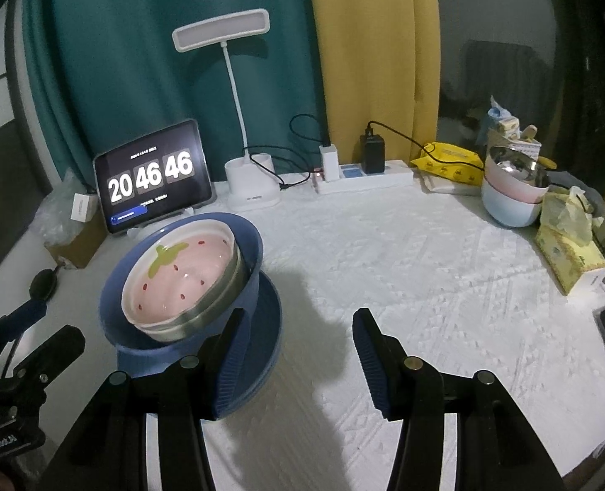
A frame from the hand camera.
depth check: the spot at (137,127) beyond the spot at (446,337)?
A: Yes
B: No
A
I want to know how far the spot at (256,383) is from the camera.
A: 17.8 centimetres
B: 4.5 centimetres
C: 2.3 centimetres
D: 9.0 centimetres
A
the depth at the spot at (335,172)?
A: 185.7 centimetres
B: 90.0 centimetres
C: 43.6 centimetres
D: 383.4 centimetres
C
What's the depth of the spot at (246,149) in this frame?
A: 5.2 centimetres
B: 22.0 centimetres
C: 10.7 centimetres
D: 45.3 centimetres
D
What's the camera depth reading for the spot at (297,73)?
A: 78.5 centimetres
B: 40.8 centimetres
B
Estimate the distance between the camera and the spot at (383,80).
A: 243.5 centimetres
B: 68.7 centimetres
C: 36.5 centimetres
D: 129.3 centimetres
C
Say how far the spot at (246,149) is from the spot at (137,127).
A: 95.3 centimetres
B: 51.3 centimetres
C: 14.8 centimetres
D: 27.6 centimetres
D
